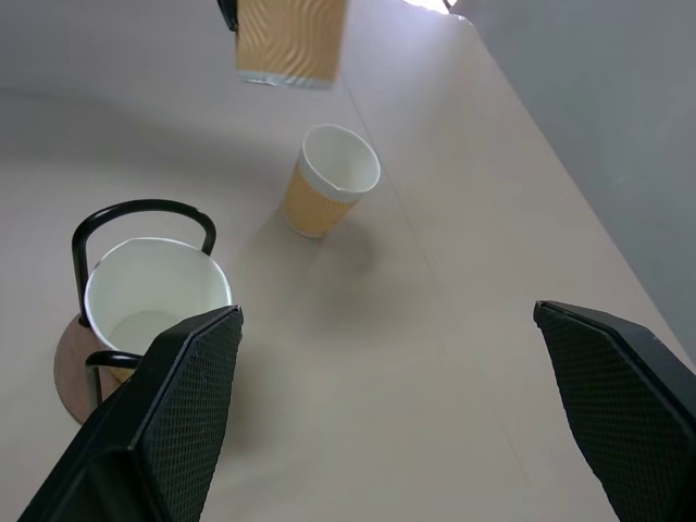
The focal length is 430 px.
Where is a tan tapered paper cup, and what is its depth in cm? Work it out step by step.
Location: (337, 169)
Opposite edges: (315, 236), (350, 131)
Span in pixels = sqrt((350 - 315)**2 + (236 - 131)**2) = 111 px
Real span ~ 9.9 cm
Distance from the camera = focal length * real span / span in pixels = 430 * 9.9 / 111 = 38.4 cm
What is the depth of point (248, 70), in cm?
21.2
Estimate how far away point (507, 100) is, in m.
0.79
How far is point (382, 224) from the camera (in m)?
0.47
